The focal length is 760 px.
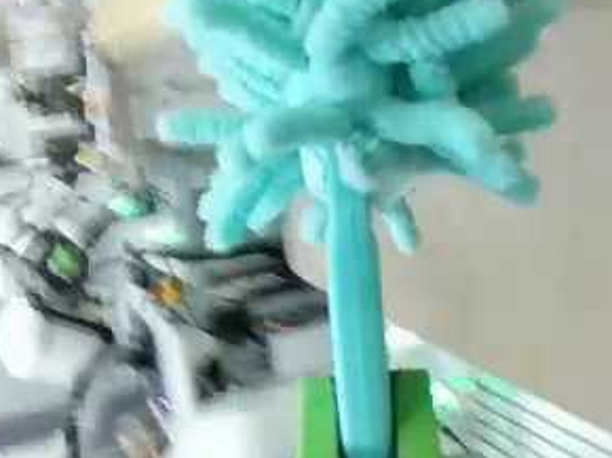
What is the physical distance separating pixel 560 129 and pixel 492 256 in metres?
0.172

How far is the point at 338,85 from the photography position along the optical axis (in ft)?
0.368

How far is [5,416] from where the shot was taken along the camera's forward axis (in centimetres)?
644.8

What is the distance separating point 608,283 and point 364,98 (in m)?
0.560

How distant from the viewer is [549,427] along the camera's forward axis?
0.937 meters

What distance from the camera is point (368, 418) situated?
0.406 ft

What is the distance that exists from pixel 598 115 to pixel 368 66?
0.527 metres

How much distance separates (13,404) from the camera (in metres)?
6.468

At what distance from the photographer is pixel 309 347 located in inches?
115.74

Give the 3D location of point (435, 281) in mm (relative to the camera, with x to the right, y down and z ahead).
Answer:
(148, 61, 861)

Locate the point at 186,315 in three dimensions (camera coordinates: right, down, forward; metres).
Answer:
(-0.417, 0.303, 2.631)

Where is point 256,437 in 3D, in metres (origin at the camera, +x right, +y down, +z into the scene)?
(-0.067, 0.276, 0.979)

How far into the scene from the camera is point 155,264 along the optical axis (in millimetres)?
2659

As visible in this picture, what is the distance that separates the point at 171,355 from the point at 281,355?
0.437m

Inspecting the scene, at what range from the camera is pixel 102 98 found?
239.9 cm

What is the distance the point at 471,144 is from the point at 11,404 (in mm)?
7086

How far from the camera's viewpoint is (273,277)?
2904 mm

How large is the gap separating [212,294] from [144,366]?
0.529 m
